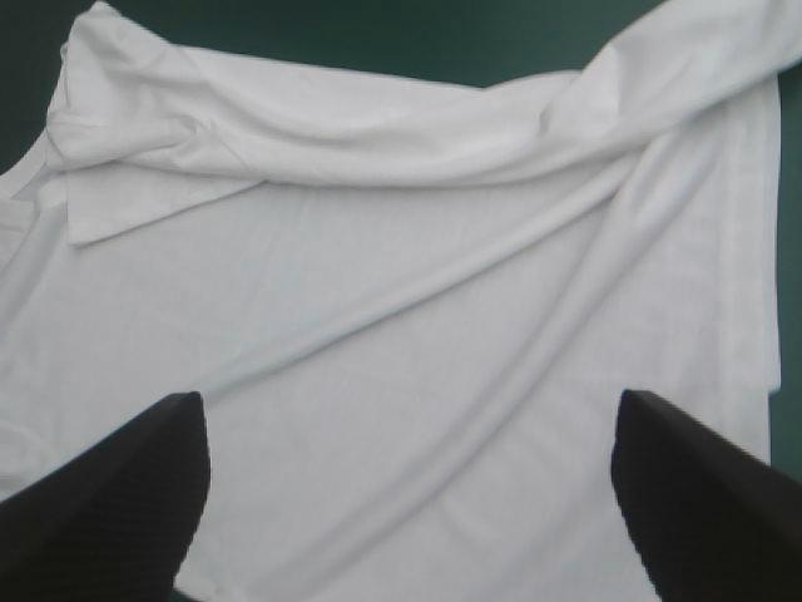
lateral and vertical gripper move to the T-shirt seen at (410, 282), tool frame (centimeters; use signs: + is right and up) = [0.4, -6.8]
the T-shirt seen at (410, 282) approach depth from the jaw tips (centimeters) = 25.2
